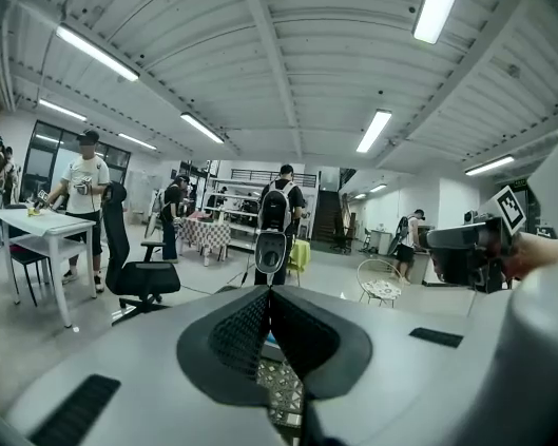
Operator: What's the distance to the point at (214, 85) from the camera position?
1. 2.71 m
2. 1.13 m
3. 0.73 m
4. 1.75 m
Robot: 4
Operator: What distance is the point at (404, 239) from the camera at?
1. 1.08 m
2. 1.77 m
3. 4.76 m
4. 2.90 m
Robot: 4
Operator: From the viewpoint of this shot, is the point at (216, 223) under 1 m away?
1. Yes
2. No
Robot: 2
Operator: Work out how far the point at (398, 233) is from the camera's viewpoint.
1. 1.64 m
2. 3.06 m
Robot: 2
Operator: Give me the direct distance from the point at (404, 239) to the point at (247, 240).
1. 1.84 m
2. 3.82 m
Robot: 2
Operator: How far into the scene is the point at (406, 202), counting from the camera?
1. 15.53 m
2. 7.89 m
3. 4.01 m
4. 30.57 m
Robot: 3
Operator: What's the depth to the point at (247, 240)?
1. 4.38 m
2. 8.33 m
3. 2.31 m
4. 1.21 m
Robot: 1
